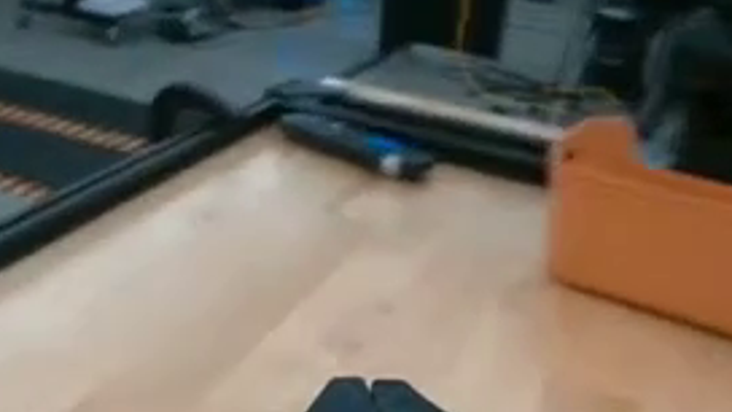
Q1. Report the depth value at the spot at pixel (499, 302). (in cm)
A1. 53.1

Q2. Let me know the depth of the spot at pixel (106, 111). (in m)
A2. 3.340

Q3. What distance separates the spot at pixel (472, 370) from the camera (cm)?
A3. 45.8

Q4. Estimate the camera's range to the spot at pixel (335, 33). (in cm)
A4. 509.6

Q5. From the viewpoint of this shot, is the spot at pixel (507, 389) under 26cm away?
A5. no

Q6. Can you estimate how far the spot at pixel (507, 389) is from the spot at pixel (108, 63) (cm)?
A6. 381.2

